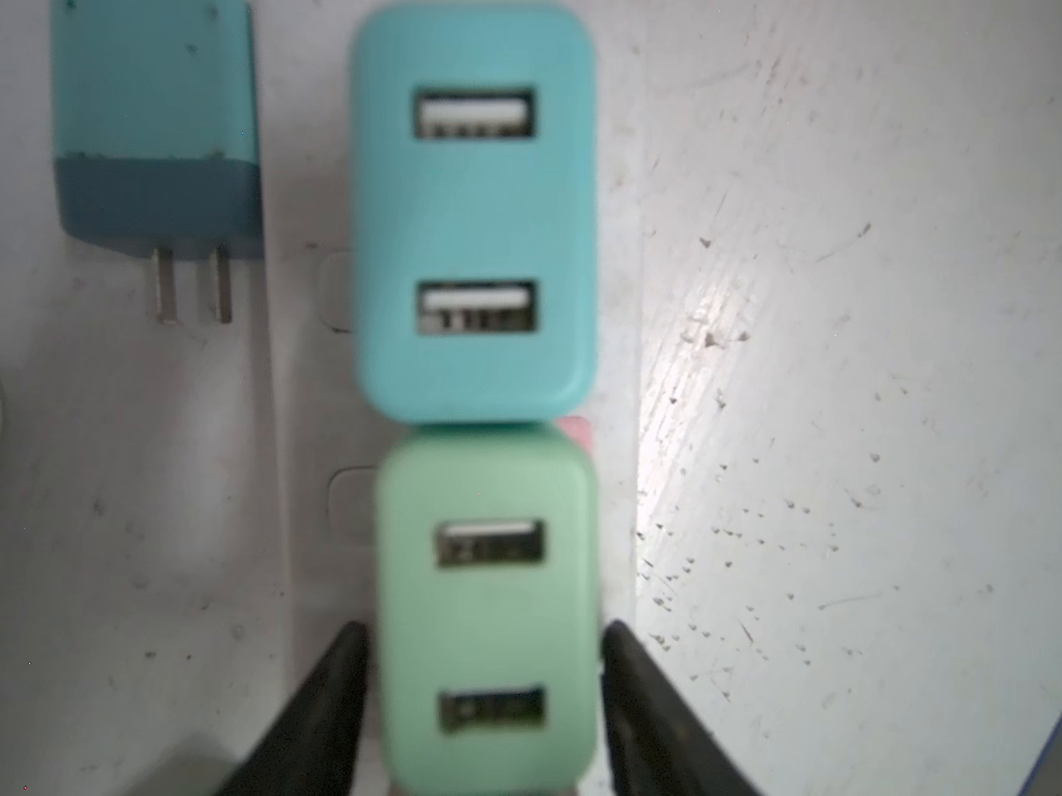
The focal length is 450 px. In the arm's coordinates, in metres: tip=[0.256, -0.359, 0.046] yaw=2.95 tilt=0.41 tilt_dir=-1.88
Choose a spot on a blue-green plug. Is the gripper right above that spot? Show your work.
Blue-green plug: pixel (474, 206)
Where the gripper would land: (473, 570)
Gap right in the picture ≈ -0.003 m
Gap up in the picture ≈ 0.071 m
Picture right, in the arm's axes = (cos(yaw), sin(yaw)) = (cos(2.95), sin(2.95)) = (-0.982, 0.190)
Picture up, in the arm's axes = (-sin(yaw), cos(yaw)) = (-0.190, -0.982)
Move = gap right · picture right + gap up · picture up = -0.003 · (-0.982, 0.190) + 0.071 · (-0.190, -0.982) = (-0.011, -0.070) m
Target = tip + move = (0.256, -0.359) + (-0.011, -0.070) = (0.245, -0.429) m
Distance to move = √((-0.011)² + (-0.070)²) = 0.071 m
Lined up (within 0.02 m)? 0.071 ≥ 0.02, so no
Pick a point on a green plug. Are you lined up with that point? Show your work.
Green plug: pixel (487, 614)
Where the gripper would land: (473, 570)
Gap right in the picture ≈ -0.002 m
Gap up in the picture ≈ 0.029 m (measured parallel to the ground, though from here the point appears below the landing spot)
Picture right, in the arm's axes = (cos(yaw), sin(yaw)) = (cos(2.95), sin(2.95)) = (-0.982, 0.190)
Picture up, in the arm's axes = (-sin(yaw), cos(yaw)) = (-0.190, -0.982)
Move = gap right · picture right + gap up · picture up = -0.002 · (-0.982, 0.190) + 0.029 · (-0.190, -0.982) = (-0.004, -0.029) m
Target = tip + move = (0.256, -0.359) + (-0.004, -0.029) = (0.252, -0.388) m
Distance to move = √((-0.004)² + (-0.029)²) = 0.029 m
Lined up (within 0.02 m)? 0.029 ≥ 0.02, so no
